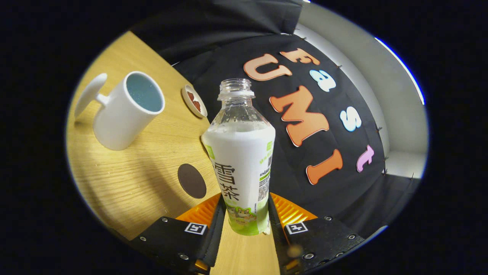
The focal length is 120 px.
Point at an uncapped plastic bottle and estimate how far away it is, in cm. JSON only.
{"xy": [241, 160], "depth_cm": 8.1}
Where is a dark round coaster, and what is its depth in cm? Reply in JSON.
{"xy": [191, 180], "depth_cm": 26.3}
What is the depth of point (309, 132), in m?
0.661
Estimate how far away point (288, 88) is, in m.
0.686
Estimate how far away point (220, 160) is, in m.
0.085
